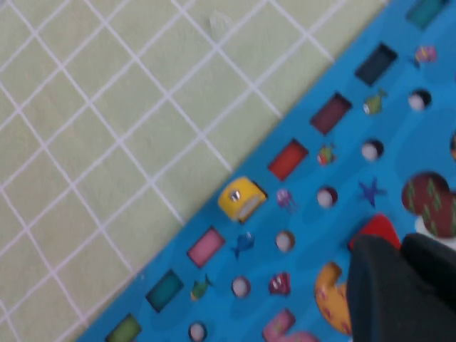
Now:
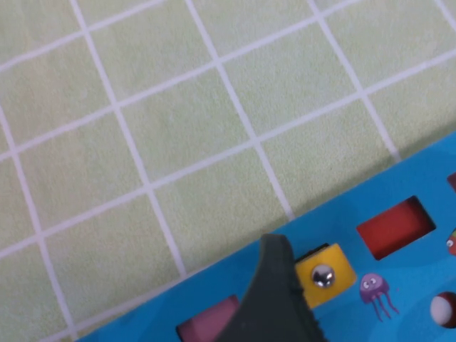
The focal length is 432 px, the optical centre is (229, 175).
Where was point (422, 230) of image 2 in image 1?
[302, 156]
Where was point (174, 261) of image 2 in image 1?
[176, 218]
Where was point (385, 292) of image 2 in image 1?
[291, 198]
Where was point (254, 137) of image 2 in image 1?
[200, 133]
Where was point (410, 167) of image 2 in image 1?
[287, 122]
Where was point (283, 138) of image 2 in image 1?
[216, 128]
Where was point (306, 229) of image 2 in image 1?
[239, 176]
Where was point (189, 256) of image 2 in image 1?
[184, 212]
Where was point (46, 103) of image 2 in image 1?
[81, 152]
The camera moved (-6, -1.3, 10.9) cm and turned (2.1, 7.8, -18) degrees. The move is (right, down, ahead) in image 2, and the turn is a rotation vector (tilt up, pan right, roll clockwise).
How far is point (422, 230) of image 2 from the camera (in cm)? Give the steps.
In image 1: (302, 156)
Lens distortion: small
Corrected for the turn = (302, 156) rotated by (-2.1, -7.8, 18) degrees = (243, 186)
Shift in x = 243 - 422 = -179 px
Pixels from centre = 243 - 229 = 14 px
Depth = (focal length × move right - pixels from centre × move ahead) / shift = (432 × (-6) - 14 × 10.9) / (-179) = (-2592 - 152.6) / (-179) = -2744.6 / (-179) = 15.3 cm
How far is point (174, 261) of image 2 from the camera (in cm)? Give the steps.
In image 1: (176, 218)
Lens distortion: small
Corrected for the turn = (176, 218) rotated by (-2.1, -7.8, 18) degrees = (102, 207)
Shift in x = 102 - 174 = -72 px
Pixels from centre = 102 - 229 = -127 px
Depth = (focal length × move right - pixels from centre × move ahead) / shift = (432 × (-6) - (-127) × 10.9) / (-72) = (-2592 - (-1384.3)) / (-72) = -1207.7 / (-72) = 16.8 cm
